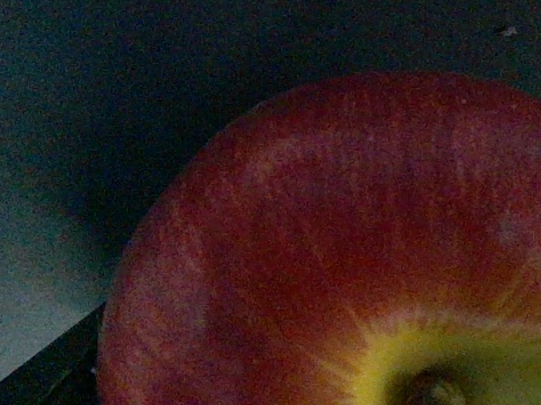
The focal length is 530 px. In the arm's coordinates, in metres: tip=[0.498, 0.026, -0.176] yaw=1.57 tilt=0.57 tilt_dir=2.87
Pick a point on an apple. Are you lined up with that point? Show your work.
Apple: at (401, 292)
Going straight down, the gripper lands at: (356, 310)
Offset right in the picture ~ -0.007 m (measured parallel to the ground, though from here the point appears right of the landing spot)
Offset up in the picture ~ 0.011 m
Picture right, in the arm's axes = (cos(yaw), sin(yaw)) = (cos(1.57), sin(1.57)) = (0.001, 1.000)
Picture up, in the arm's axes = (-sin(yaw), cos(yaw)) = (-1.000, 0.001)
Move = offset right * picture right + offset up * picture up = -0.007 * (0.001, 1.000) + 0.011 * (-1.000, 0.001) = (-0.011, -0.007) m
New position = tip + move = (0.498, 0.026) + (-0.011, -0.007) = (0.487, 0.019) m
Length of the move = sqrt((-0.011)**2 + (-0.007)**2) = 0.013 m
Lined up (within 0.02 m)? 0.013 < 0.02, so yes
